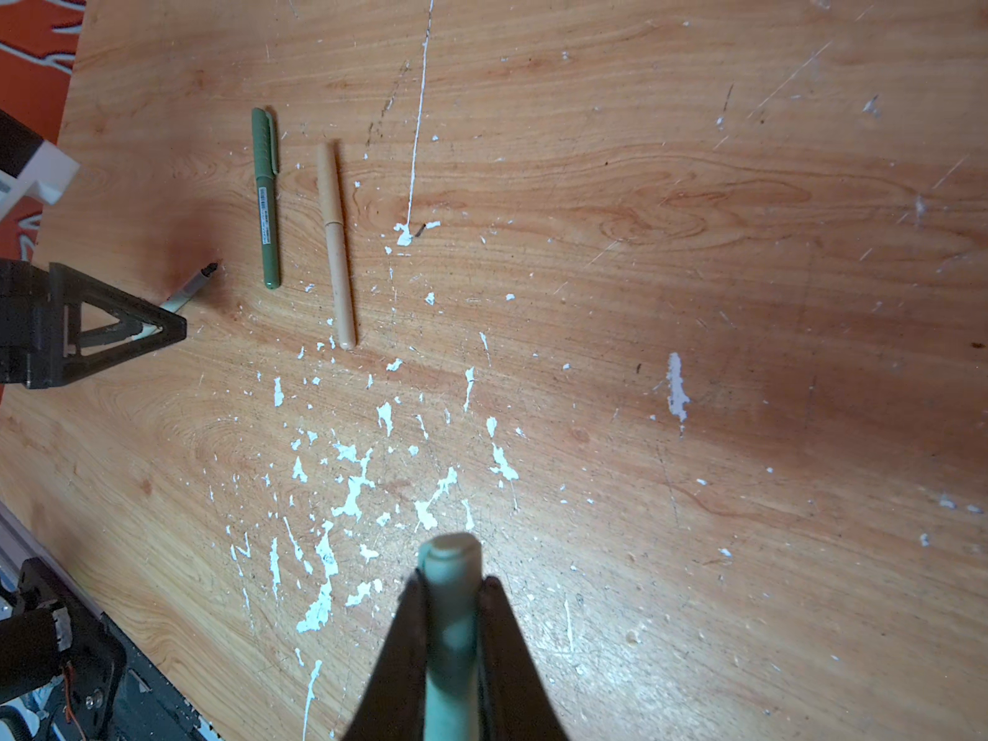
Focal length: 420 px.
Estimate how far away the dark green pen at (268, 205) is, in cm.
32.1
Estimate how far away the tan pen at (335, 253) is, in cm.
28.0
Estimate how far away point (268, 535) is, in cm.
29.3
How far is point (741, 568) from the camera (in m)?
0.171
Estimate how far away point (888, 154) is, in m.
0.163
